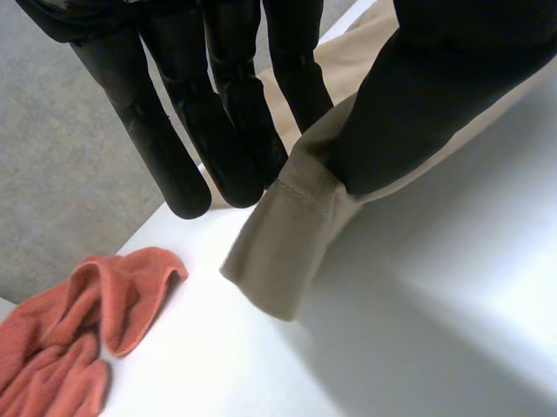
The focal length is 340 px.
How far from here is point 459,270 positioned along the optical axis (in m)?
0.206

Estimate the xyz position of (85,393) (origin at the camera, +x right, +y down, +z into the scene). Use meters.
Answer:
(-0.201, 0.189, 0.351)

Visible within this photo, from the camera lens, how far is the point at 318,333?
0.794ft

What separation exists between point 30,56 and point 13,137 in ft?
0.436

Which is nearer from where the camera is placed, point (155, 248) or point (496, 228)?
point (496, 228)

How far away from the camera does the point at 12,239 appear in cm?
59.8

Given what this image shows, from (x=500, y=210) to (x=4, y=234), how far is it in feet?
2.378

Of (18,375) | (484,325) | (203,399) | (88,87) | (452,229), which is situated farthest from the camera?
(88,87)

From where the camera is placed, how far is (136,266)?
1.589ft

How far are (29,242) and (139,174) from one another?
227 millimetres

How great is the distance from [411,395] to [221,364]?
158 mm

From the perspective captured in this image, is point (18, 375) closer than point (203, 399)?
No

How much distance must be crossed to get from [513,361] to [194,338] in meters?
0.258

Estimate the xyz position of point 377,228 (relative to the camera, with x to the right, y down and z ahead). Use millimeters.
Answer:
(77, 13, 267)

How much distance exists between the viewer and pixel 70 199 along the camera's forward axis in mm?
620

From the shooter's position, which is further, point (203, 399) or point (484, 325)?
point (203, 399)

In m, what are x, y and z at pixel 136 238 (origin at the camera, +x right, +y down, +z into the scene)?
(-0.274, 0.052, 0.652)

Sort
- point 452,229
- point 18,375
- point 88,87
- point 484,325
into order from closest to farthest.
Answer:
point 484,325 < point 452,229 < point 18,375 < point 88,87

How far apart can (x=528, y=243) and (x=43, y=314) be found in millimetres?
508

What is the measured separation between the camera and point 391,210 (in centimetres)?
26.9

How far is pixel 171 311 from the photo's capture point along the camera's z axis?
15.05 inches

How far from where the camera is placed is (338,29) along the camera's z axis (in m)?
0.701

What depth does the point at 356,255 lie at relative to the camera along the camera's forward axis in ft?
0.861
